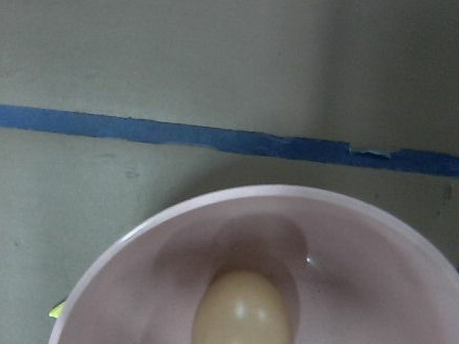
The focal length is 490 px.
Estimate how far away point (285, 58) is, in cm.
20.8
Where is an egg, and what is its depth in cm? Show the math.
Position in the image: (242, 331)
Edge pixels: (192, 340), (292, 340)
Apparent size = 292 - 192 = 100 px
Physical size ~ 4.1 cm
Depth = focal length * physical size / apparent size = 490 * 4.1 / 100 = 20.1 cm
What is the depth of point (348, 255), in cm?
18.9
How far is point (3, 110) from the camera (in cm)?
21.3
